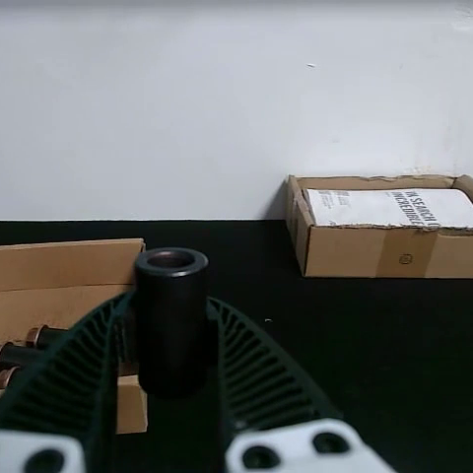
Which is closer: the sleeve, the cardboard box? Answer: The sleeve
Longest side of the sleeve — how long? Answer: ~4.1 cm
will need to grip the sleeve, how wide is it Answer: ~1.9 cm
